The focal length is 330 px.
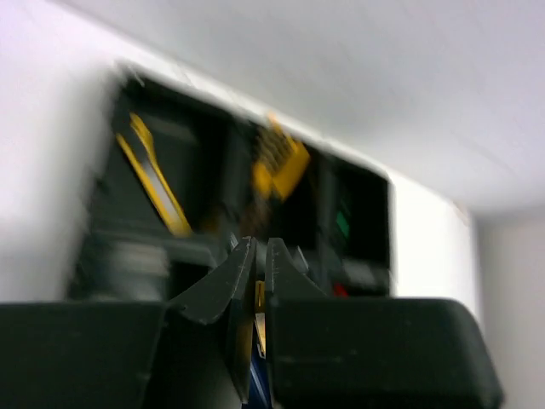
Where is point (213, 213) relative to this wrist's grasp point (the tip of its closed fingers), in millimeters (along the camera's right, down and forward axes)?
(-54, -12, 175)

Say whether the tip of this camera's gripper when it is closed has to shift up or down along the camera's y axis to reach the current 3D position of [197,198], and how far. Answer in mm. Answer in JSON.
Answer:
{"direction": "up", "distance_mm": 28}

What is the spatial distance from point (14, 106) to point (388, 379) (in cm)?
38.3

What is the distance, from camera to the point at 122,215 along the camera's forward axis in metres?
0.332

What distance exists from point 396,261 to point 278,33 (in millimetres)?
399

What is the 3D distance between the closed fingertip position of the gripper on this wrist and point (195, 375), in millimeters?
95

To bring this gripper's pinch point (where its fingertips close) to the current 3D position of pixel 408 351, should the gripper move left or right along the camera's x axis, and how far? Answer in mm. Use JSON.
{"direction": "right", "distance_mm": 18}

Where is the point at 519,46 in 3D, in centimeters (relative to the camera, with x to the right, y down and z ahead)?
(24.4, -16.2, 32.9)

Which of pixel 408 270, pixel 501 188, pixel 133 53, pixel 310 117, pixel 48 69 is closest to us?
pixel 48 69

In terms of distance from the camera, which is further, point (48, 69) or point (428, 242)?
point (428, 242)

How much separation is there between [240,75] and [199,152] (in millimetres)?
110

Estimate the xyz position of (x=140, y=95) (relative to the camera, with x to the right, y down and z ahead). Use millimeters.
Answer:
(-139, -117, 341)

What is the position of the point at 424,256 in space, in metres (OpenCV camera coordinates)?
(0.274, 0.088, 0.606)

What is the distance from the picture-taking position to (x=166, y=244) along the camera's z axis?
0.905 feet

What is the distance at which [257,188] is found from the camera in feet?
1.228

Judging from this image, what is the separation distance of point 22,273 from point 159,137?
0.183 metres

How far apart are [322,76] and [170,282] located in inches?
11.40

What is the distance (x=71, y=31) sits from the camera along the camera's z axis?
0.343 m

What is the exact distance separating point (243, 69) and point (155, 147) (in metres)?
0.141

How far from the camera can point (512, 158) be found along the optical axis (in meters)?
0.521

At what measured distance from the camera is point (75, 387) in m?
0.029

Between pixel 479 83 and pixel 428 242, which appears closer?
pixel 479 83

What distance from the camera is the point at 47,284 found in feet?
0.938

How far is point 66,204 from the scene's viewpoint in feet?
1.007

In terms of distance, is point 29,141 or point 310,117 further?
point 310,117

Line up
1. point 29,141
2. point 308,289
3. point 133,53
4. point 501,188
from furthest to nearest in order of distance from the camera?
point 501,188 > point 133,53 > point 29,141 > point 308,289

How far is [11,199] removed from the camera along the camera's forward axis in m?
0.284
